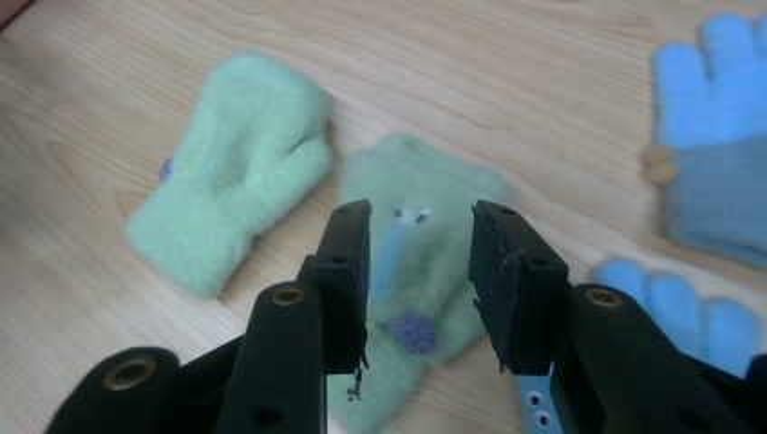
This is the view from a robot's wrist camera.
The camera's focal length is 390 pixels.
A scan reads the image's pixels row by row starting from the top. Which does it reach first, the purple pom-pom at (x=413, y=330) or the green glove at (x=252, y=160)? the green glove
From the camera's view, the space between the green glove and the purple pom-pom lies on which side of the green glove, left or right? right
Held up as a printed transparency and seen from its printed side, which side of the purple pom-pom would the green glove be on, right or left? left
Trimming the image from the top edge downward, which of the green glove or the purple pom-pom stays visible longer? the purple pom-pom
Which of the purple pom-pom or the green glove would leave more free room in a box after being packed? the purple pom-pom
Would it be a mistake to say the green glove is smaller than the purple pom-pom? yes
